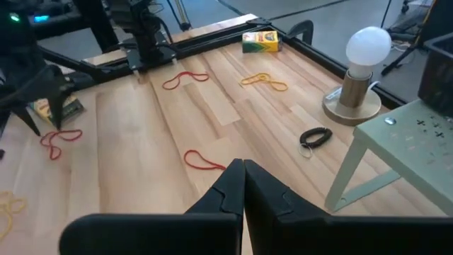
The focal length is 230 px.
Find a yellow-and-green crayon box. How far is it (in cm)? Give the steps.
Pixel: (260, 42)
Endpoints: (242, 42), (279, 41)
Span in pixels = √((279 − 242)² + (42 − 41)²) = 37 px
Physical span ≈ 10.0 cm
Distance from the camera = focal length × physical span ÷ span in pixels = 230 × 10.0 ÷ 37 = 62.2 cm
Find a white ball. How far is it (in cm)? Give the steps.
Pixel: (369, 47)
Endpoints: (368, 27), (368, 65)
Span in pixels = 65 − 27 = 38 px
Physical span ≈ 5.5 cm
Distance from the camera = focal length × physical span ÷ span in pixels = 230 × 5.5 ÷ 38 = 33.3 cm
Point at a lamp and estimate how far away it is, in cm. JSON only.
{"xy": [351, 103], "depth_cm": 40.6}
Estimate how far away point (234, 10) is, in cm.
323.6
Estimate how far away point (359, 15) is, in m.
2.75
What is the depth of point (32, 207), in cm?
35.4
